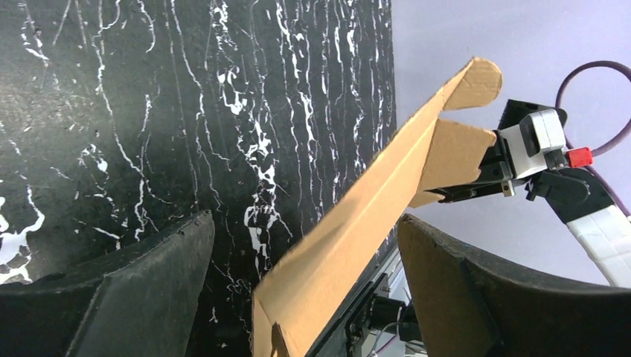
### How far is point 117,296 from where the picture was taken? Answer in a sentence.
The camera sees point 117,296 at a depth of 7.3 centimeters.

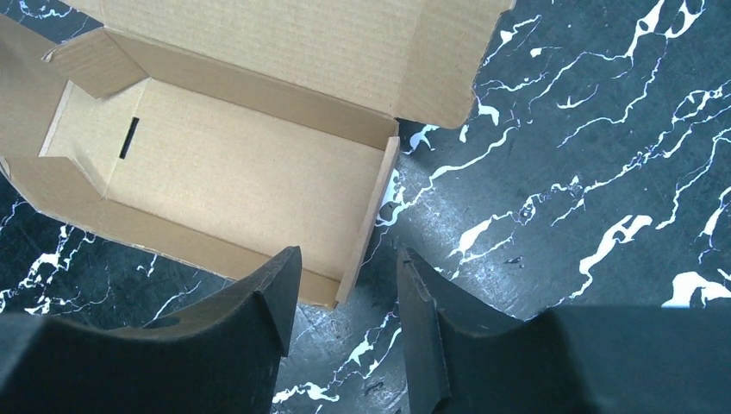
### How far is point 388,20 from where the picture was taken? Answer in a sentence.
The camera sees point 388,20 at a depth of 16.1 centimeters.

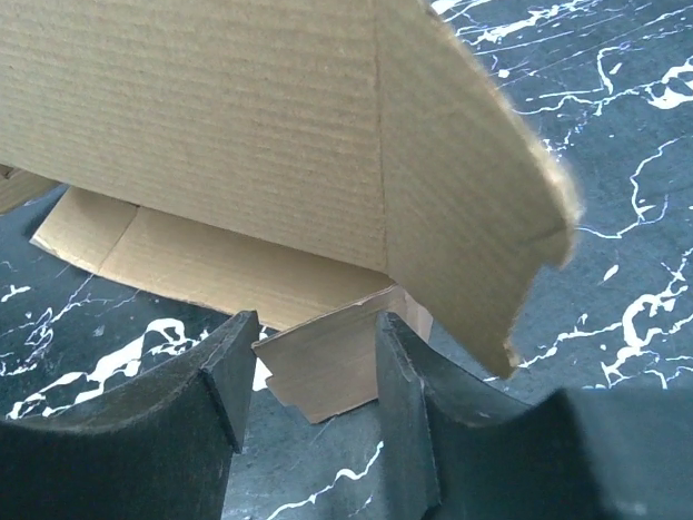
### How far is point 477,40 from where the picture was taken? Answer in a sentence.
The camera sees point 477,40 at a depth of 31.5 centimeters.

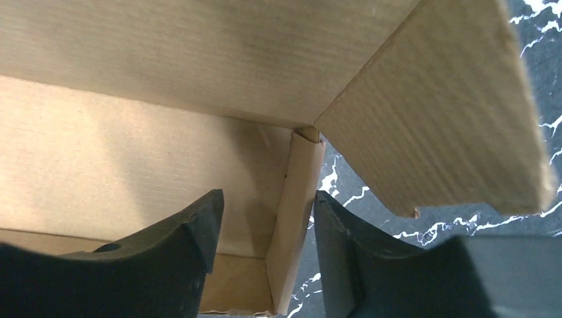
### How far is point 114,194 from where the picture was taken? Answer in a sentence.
The camera sees point 114,194 at a depth of 17.2 centimeters.

